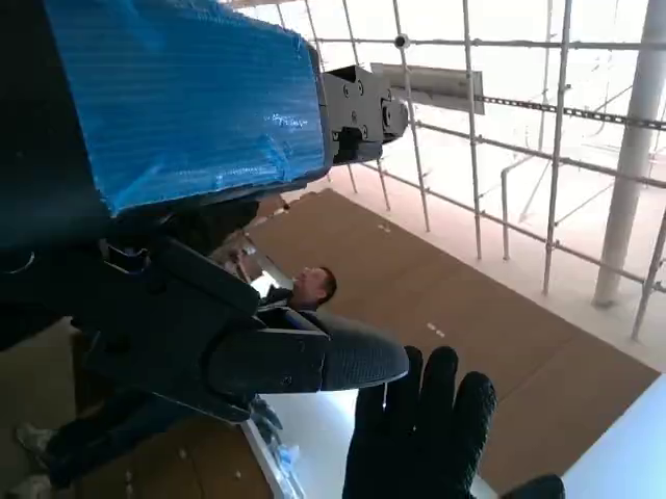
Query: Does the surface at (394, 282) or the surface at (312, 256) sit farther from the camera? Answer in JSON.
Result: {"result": "surface at (312, 256)"}
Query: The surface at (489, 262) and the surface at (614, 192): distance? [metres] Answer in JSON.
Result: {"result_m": 0.97}
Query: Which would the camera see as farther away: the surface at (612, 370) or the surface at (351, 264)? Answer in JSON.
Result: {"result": "surface at (351, 264)"}
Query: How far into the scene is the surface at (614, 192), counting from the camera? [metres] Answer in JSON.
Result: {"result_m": 2.11}
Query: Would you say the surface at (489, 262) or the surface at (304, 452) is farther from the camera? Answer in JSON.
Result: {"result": "surface at (489, 262)"}
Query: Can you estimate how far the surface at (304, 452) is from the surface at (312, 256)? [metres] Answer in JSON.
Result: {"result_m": 1.37}
